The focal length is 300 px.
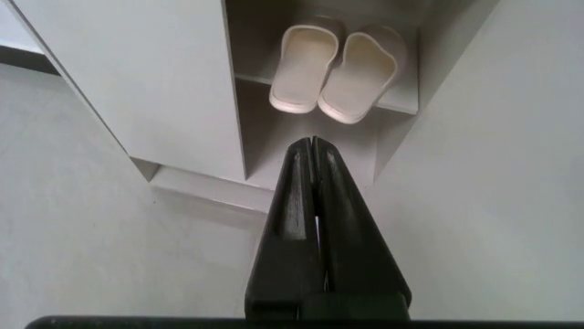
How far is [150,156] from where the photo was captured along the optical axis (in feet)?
2.353

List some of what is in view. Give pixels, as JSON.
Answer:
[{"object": "white slippers", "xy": [352, 80]}]

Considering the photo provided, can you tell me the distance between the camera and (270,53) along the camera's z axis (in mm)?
514

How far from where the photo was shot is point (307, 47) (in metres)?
0.492

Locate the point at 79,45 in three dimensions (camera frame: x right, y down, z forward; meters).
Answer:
(-0.322, -0.181, 0.453)

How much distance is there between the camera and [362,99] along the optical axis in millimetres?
443

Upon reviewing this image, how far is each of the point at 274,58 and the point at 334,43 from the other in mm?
105

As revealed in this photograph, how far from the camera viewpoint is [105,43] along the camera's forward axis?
441 mm

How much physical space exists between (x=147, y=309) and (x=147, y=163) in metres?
0.347

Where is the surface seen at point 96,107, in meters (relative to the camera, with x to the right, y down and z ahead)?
(-0.384, -0.110, 0.586)

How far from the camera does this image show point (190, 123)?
578 mm

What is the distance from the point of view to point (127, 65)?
0.473 meters

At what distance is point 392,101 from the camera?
1.554 ft
